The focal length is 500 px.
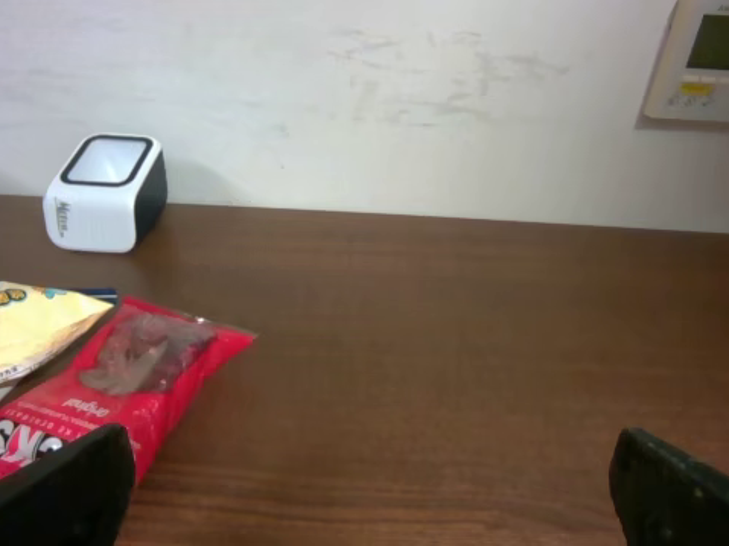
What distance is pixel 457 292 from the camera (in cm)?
47.8

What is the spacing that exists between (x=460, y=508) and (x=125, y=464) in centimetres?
22.8

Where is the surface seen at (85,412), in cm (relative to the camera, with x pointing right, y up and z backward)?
(-15.6, -7.9, -27.8)

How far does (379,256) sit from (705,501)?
0.467 meters

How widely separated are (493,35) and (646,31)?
16.6 centimetres

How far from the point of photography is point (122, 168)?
510 mm

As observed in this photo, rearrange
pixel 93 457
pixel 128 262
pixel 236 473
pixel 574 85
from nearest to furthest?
1. pixel 93 457
2. pixel 236 473
3. pixel 128 262
4. pixel 574 85

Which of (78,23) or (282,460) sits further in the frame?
(78,23)

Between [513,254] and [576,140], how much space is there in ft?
0.548

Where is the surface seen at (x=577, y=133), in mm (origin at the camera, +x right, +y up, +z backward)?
(255, 167, -584)

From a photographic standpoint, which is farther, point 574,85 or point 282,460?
point 574,85

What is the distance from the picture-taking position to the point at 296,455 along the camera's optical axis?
30.0 cm

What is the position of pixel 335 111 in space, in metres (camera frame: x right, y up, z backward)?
(-0.033, 0.187, -0.572)

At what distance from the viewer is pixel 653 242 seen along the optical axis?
0.608 metres

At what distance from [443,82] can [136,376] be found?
1.442 ft

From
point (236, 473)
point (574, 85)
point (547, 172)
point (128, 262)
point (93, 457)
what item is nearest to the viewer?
point (93, 457)

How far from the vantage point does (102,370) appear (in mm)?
311

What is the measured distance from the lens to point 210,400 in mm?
335

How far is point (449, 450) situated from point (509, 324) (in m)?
0.161

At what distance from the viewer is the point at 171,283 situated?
462mm

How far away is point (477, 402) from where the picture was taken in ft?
1.146

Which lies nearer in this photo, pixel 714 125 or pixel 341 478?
pixel 341 478

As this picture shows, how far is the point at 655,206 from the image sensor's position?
2.072ft
